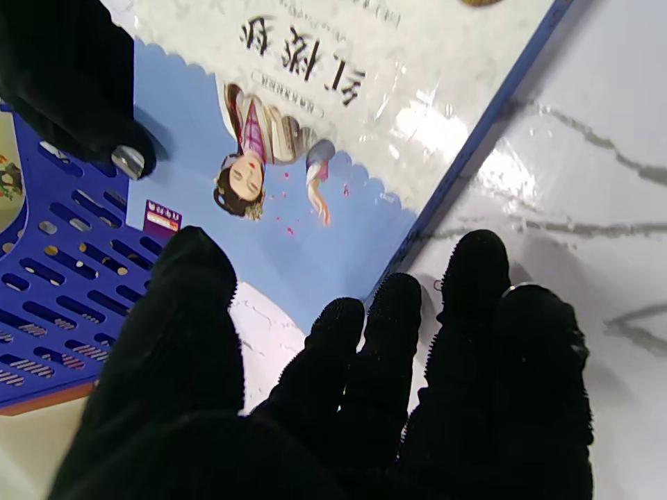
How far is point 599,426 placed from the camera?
0.105 m

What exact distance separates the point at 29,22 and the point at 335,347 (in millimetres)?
206

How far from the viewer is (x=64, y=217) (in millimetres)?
335

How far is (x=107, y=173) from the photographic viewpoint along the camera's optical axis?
13.54 inches

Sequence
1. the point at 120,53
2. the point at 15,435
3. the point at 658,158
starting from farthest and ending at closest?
the point at 15,435, the point at 120,53, the point at 658,158

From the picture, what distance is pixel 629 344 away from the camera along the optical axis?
0.317ft

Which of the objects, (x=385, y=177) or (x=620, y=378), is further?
(x=385, y=177)

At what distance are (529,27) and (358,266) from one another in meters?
0.107

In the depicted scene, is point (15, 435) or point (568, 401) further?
point (15, 435)

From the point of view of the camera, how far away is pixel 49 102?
18.3 cm

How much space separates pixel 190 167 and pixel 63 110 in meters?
0.060

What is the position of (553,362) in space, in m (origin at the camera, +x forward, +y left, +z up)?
(0.069, -0.042, -0.022)

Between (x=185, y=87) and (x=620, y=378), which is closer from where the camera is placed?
(x=620, y=378)

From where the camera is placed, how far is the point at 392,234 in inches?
6.12

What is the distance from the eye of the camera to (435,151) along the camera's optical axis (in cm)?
13.1

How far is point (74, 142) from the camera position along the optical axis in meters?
0.213

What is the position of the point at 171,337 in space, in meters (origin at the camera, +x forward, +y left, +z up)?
(0.066, 0.028, -0.015)

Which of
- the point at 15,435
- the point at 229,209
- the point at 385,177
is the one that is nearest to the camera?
the point at 385,177

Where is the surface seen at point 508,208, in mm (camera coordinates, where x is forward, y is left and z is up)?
(119, -56, 13)

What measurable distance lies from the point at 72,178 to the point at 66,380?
0.200 meters

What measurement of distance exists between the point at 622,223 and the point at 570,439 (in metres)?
0.060

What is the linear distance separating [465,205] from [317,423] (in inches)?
3.40

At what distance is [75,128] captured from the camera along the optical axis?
0.188 meters
